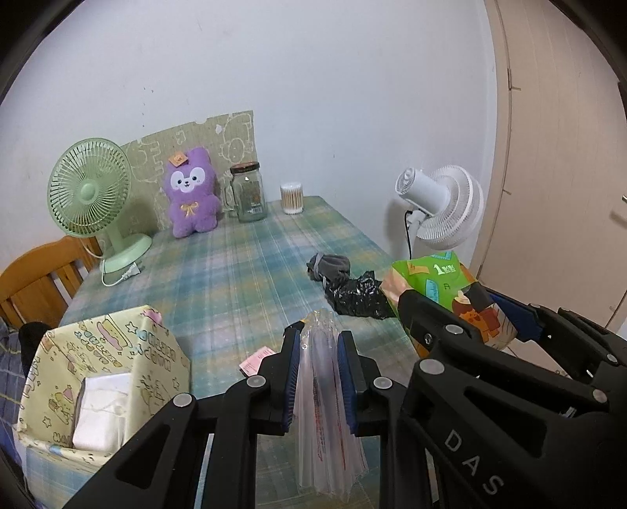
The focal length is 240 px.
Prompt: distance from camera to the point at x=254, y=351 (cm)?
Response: Around 26.5 cm.

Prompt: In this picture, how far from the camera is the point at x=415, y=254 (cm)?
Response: Around 105.3 cm.

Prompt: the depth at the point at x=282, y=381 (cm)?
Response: Around 7.5 cm.

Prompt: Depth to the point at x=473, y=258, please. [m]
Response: Around 1.127 m.

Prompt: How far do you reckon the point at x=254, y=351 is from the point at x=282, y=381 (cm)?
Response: Around 20.7 cm.

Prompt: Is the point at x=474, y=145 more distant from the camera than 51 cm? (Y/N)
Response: Y.

